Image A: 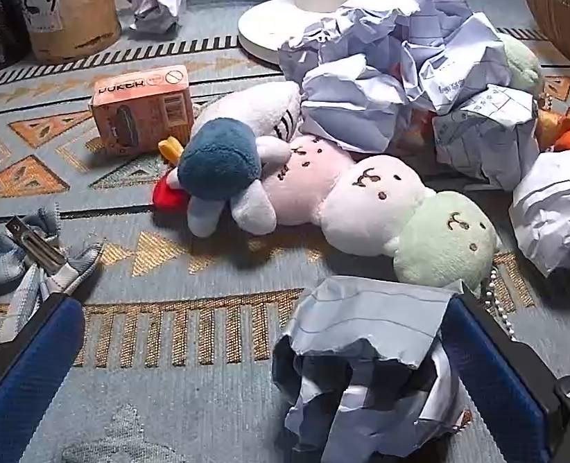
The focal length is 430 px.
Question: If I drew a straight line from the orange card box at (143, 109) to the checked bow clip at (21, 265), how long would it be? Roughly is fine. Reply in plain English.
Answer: Straight line: 11 centimetres.

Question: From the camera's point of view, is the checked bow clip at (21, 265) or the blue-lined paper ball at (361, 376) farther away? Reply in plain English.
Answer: I think the checked bow clip.

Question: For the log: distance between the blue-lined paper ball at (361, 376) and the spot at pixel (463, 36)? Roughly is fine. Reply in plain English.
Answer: I get 18 centimetres.

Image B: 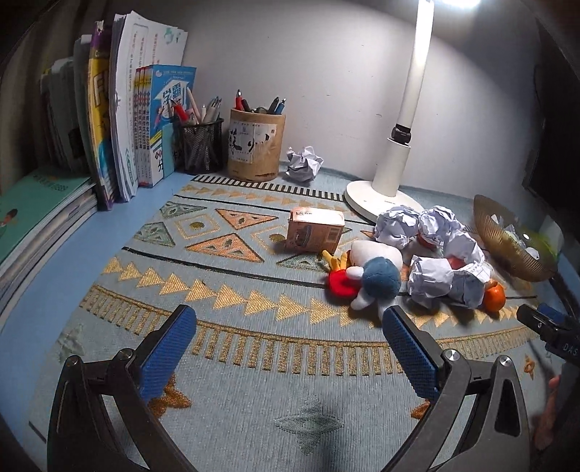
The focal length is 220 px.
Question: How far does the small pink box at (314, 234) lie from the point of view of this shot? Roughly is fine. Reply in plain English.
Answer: It's roughly 23 centimetres from the lens.

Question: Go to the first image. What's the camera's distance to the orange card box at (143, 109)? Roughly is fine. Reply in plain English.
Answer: 22 centimetres from the camera.

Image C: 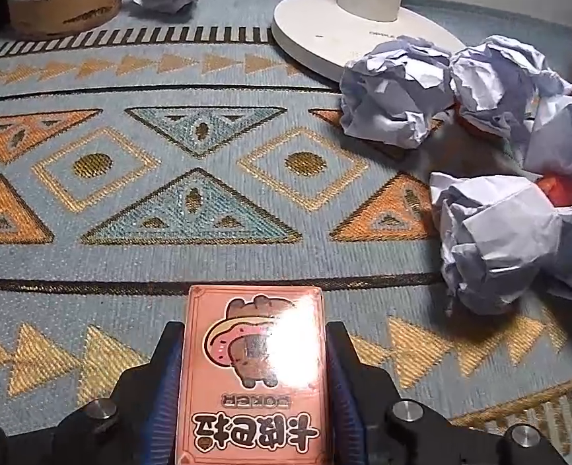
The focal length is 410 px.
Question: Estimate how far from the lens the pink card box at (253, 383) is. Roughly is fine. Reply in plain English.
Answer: The camera is 10 centimetres from the pink card box at (253, 383).

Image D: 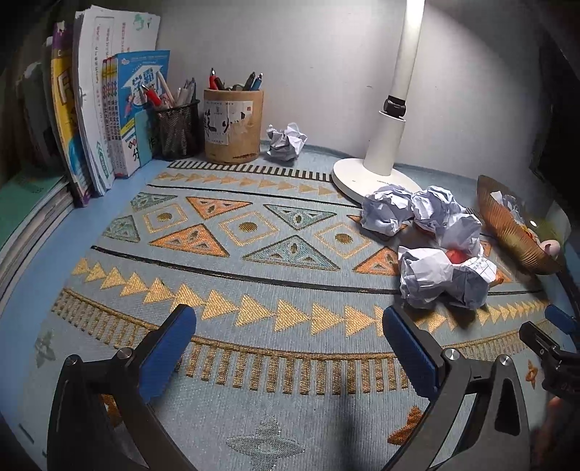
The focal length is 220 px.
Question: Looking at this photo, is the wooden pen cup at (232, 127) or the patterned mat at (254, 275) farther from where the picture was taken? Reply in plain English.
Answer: Looks like the wooden pen cup.

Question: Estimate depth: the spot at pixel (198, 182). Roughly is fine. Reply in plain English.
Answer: The spot at pixel (198, 182) sits about 29 centimetres away.

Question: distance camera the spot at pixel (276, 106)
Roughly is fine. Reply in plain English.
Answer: Depth: 34 centimetres.

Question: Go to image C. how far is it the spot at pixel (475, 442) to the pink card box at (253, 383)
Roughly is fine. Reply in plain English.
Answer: Roughly 6 centimetres in a straight line.

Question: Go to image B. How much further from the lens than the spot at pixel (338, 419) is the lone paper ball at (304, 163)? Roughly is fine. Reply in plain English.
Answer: By about 25 centimetres.

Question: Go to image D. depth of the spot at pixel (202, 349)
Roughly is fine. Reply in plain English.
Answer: Depth: 13 centimetres.

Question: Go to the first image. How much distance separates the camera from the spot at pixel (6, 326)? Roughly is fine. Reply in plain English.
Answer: Close to 15 centimetres.

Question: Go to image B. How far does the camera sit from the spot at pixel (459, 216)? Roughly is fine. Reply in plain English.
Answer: I'd estimate 41 centimetres.

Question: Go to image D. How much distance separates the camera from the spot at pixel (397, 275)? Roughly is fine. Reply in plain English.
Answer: 20 centimetres.

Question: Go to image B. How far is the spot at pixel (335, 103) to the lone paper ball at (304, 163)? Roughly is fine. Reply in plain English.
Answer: That's roughly 15 centimetres.

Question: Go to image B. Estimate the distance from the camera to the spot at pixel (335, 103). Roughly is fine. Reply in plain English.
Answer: 36 centimetres or so.

